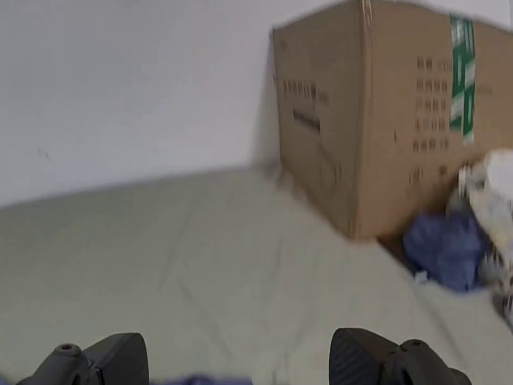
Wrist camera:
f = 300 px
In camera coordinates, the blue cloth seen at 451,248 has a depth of 476 millimeters.
